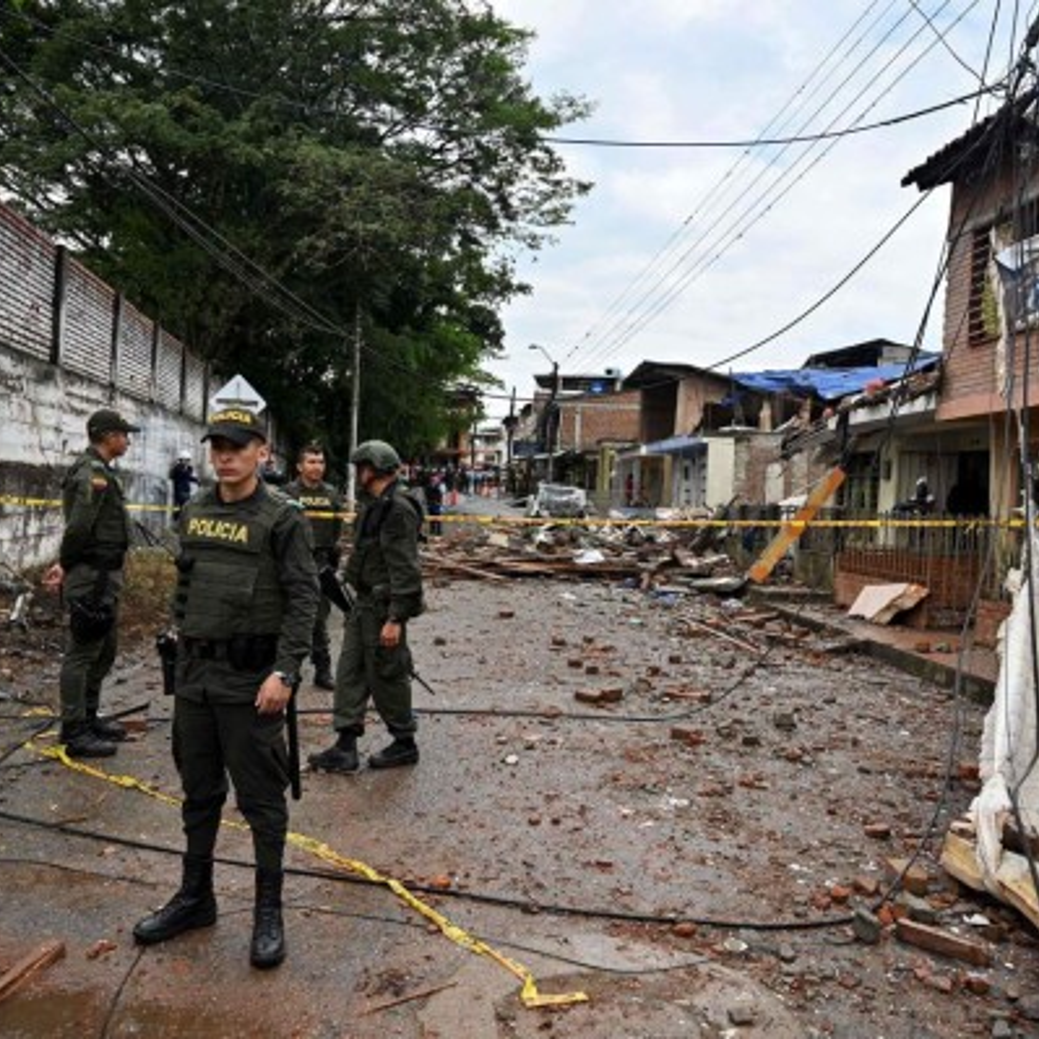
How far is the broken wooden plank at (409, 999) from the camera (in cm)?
300.8
